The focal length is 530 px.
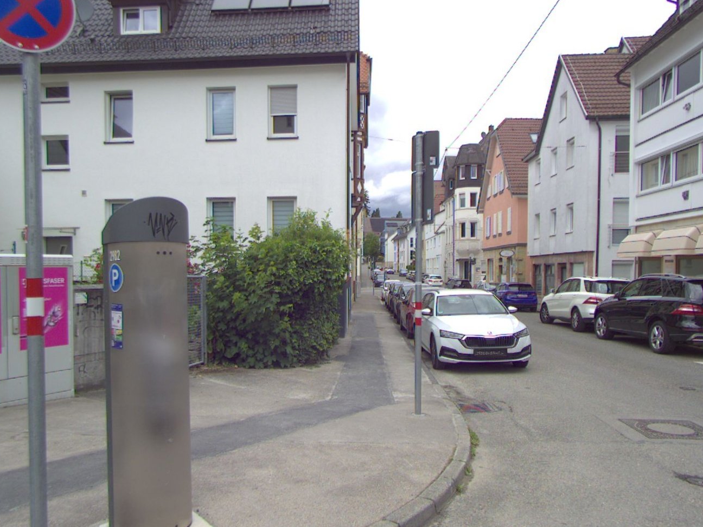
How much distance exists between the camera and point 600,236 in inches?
1041

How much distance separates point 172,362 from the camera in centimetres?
693

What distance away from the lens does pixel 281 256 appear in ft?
32.9

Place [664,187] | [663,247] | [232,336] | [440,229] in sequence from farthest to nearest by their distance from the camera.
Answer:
[440,229] → [664,187] → [663,247] → [232,336]

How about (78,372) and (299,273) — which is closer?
(78,372)

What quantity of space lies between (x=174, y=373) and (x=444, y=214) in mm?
66504

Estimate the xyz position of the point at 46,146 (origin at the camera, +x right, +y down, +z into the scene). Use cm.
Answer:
(-967, -355, 1647)

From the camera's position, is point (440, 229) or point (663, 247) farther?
point (440, 229)

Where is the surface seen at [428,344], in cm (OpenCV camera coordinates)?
(152, 156, 1069)

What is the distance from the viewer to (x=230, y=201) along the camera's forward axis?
49.7ft

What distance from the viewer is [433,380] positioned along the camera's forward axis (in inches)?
328

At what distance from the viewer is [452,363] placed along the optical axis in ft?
34.3

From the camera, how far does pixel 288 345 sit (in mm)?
9787

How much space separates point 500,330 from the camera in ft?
32.3

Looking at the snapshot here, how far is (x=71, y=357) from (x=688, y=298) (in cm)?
1194

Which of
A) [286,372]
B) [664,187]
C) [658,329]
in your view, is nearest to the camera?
[286,372]

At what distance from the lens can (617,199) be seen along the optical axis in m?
26.7

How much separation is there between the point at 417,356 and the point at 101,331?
347 inches

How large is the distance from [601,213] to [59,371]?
26023mm

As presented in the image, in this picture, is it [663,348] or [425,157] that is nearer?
[425,157]

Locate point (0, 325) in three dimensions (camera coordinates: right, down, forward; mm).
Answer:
(-3540, 600, 5157)

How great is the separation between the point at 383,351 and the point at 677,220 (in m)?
12.9

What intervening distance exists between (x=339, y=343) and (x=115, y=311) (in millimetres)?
10042
